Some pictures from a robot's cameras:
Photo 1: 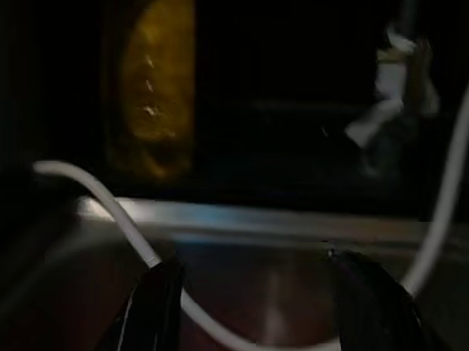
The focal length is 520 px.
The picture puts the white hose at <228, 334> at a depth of 374 mm.
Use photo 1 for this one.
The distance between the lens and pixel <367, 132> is 383 mm.
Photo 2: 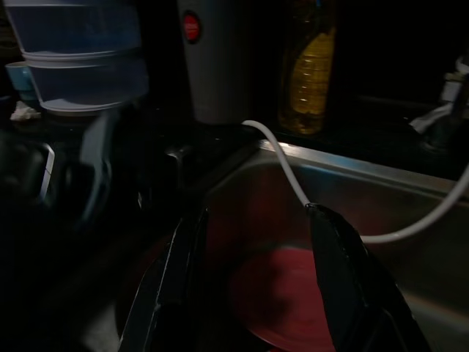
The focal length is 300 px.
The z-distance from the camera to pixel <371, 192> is 419 mm.
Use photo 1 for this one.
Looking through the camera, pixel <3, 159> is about 394 mm away.
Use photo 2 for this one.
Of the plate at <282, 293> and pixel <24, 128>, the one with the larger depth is pixel <24, 128>.
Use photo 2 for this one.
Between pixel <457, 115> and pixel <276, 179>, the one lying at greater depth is pixel <276, 179>.
